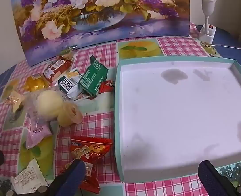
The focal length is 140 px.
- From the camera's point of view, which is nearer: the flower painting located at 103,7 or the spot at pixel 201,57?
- the spot at pixel 201,57
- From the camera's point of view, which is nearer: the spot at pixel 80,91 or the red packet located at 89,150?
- the red packet located at 89,150
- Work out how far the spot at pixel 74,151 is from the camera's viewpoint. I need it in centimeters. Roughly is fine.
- roughly 17 centimeters
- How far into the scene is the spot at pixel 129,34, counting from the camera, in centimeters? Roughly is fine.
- roughly 40 centimeters
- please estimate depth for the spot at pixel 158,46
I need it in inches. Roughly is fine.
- roughly 14 inches
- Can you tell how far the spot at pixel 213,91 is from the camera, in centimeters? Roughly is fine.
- roughly 23 centimeters
